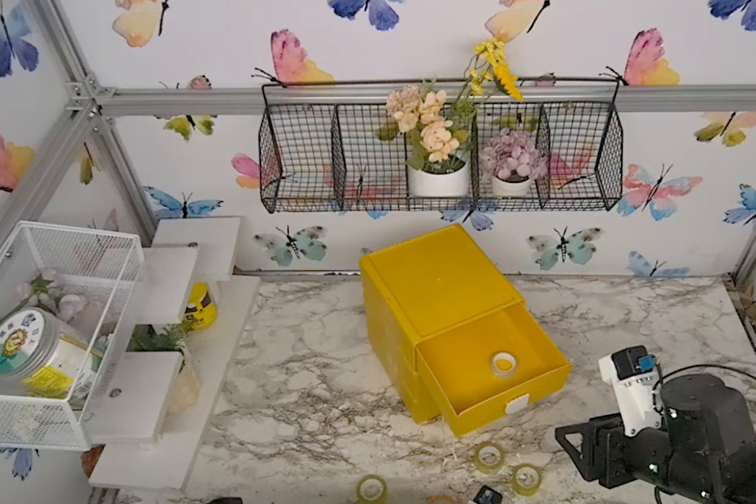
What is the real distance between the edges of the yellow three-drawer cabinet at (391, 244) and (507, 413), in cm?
34.5
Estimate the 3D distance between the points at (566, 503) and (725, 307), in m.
0.556
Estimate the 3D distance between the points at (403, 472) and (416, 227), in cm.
40.0
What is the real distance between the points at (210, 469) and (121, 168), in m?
0.542
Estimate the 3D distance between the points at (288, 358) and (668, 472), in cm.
72.4
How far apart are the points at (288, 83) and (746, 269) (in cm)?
96.1
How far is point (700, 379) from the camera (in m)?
0.570
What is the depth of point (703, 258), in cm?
124.0
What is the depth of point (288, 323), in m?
1.165
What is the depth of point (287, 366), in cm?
109.5
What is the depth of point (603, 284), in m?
1.229
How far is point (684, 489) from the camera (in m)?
0.583
